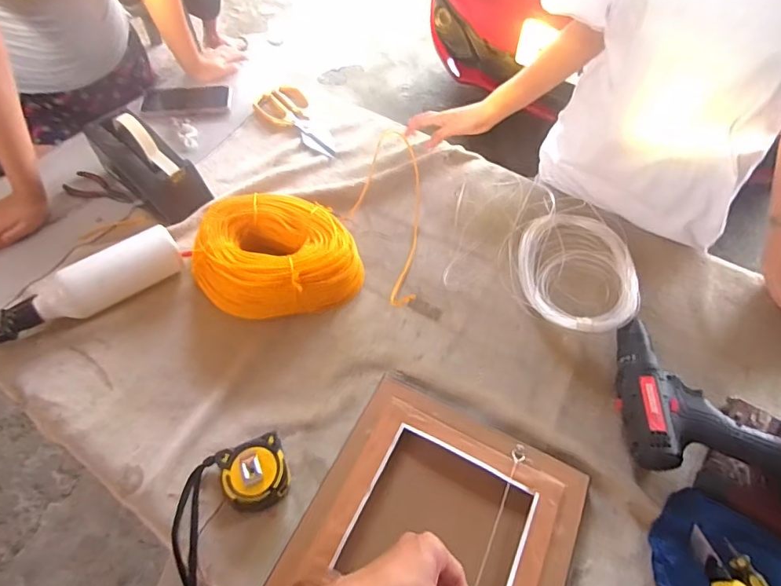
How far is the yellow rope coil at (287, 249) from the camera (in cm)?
65.8
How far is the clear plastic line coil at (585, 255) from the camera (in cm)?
67.6
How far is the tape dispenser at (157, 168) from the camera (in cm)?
74.4
